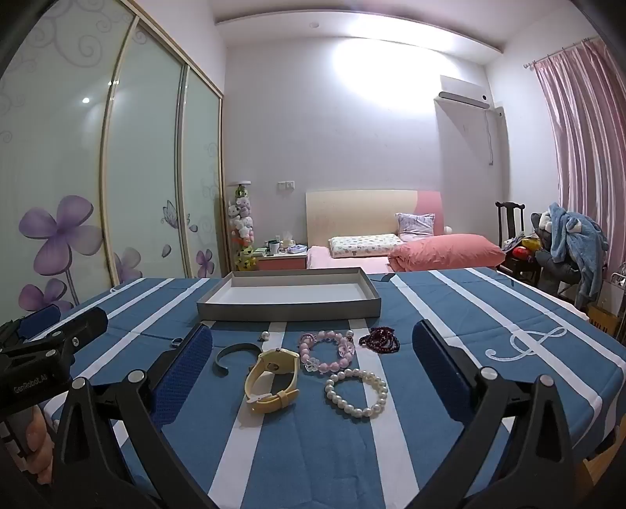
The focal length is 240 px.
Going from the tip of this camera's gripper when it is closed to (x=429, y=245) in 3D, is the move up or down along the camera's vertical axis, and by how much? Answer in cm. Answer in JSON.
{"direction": "up", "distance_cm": 8.9}

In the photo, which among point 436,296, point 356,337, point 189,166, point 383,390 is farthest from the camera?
point 189,166

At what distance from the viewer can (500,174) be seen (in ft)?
7.60

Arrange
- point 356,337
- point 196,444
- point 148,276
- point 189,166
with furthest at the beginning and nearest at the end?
1. point 189,166
2. point 148,276
3. point 356,337
4. point 196,444

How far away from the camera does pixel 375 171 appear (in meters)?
2.37

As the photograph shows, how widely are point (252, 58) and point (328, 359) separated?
10.313 feet

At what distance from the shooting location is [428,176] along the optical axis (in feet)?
7.75

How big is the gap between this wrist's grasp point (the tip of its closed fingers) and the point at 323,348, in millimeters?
209

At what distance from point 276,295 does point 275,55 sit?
2919mm

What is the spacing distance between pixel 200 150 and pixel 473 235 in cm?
230.9

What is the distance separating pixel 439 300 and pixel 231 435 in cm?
43.0

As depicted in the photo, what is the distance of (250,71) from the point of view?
84.52 inches

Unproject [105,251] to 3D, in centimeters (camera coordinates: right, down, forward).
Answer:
(-96.8, -1.0, 81.7)

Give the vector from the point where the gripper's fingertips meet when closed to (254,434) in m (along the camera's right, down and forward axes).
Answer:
(-0.054, 0.129, 0.042)

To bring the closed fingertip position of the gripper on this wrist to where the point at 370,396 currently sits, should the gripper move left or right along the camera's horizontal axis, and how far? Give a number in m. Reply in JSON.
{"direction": "right", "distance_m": 0.059}

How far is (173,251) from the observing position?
1.53 m

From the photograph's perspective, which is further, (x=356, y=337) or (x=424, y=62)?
(x=424, y=62)

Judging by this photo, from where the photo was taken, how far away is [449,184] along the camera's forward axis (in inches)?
93.21

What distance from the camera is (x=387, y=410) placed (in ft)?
0.64

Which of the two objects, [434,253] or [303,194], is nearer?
[434,253]

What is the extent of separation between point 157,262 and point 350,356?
1473 millimetres

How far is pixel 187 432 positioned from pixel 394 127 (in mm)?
2798

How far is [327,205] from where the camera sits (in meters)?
2.39

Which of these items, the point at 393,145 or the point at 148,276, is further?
the point at 393,145

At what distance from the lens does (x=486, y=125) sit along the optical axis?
2196mm

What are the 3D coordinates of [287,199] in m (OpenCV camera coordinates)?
(-0.263, -0.561, 2.439)

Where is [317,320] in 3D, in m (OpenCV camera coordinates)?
(0.008, 0.111, 0.395)
